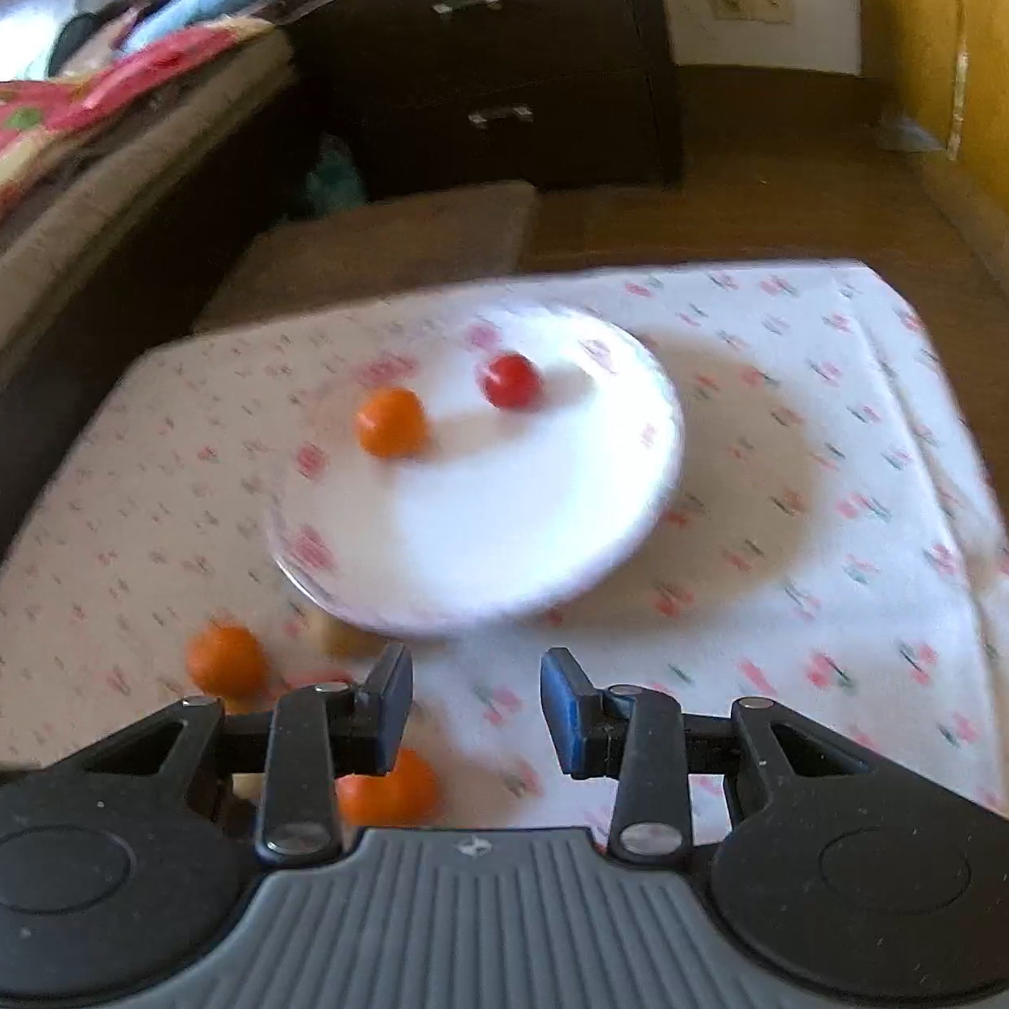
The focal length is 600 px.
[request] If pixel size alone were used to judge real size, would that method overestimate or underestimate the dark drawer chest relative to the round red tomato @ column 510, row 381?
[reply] underestimate
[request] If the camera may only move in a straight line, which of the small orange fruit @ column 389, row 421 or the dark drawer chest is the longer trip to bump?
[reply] the dark drawer chest
